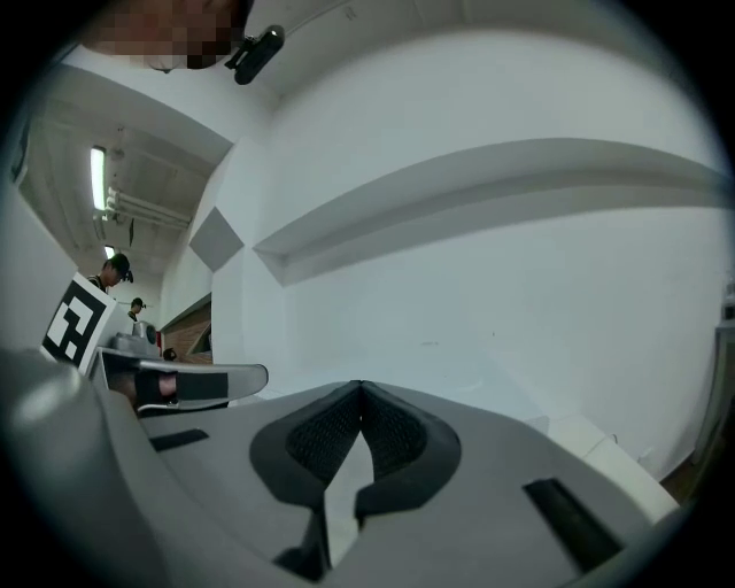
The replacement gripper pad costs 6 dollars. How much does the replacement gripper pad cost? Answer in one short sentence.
The replacement gripper pad costs 6 dollars.

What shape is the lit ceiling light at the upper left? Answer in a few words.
A long, thin strip

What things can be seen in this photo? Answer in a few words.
Gripper, people, patterned marker, white walls, ceiling lights

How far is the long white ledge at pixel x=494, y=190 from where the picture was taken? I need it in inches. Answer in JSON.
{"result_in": 17}

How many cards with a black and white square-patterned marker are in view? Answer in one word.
One

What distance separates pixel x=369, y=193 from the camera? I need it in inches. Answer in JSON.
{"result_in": 18}

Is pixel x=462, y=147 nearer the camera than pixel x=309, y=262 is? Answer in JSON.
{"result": true}

